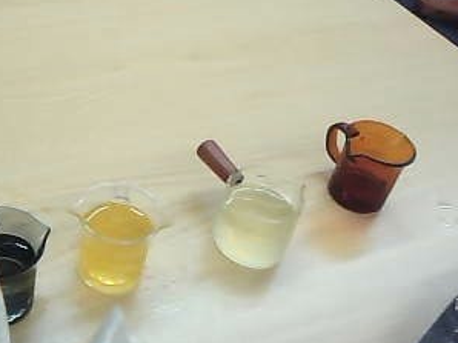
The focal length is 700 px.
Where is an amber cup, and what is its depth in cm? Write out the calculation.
Pixel: (371, 156)
Edge pixels: (371, 120), (371, 211)
Size in pixels = 211 - 120 = 91 px
True size: about 7.9 cm
Depth = focal length * true size / size in pixels = 700 * 7.9 / 91 = 60.8 cm
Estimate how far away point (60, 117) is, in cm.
65.3
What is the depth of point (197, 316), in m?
0.50
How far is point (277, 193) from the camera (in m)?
0.55
